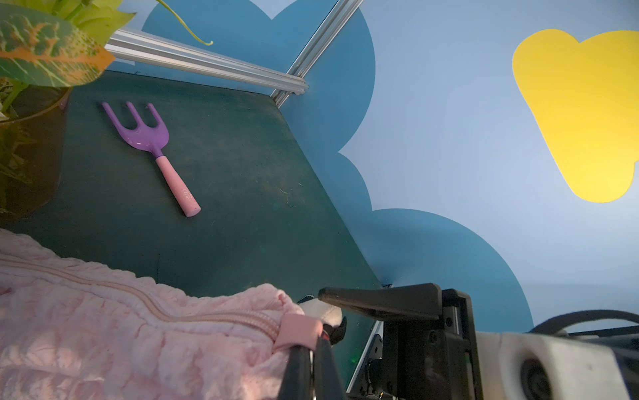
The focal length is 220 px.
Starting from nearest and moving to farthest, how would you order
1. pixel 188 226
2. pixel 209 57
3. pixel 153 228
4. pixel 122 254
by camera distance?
1. pixel 122 254
2. pixel 153 228
3. pixel 188 226
4. pixel 209 57

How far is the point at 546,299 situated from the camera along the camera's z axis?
0.56 m

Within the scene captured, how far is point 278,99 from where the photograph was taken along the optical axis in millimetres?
709

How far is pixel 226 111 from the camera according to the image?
1.738 feet

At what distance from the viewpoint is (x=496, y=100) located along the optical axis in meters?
0.50

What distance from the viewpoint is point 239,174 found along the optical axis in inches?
19.15

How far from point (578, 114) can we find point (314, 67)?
617 mm

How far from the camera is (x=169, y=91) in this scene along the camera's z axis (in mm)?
439

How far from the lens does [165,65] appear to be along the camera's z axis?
40.2 cm

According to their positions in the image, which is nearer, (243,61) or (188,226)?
(188,226)

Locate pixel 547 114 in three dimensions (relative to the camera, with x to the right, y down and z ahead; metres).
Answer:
(0.484, -0.200, 0.464)

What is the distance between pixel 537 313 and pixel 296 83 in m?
0.88

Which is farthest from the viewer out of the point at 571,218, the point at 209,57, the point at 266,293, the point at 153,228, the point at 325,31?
the point at 325,31

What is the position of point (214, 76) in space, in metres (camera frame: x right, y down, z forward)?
(-0.217, -0.280, 0.479)

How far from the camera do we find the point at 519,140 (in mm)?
497

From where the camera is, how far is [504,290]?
600mm

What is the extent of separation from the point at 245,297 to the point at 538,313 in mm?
790

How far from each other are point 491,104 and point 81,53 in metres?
0.67

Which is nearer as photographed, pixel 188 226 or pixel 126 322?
pixel 126 322

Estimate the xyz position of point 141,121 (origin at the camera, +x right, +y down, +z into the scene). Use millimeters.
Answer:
(-280, -143, 358)

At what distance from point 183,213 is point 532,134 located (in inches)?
28.33

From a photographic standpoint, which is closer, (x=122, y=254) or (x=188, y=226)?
(x=122, y=254)

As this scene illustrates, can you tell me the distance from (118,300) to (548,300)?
0.84 m
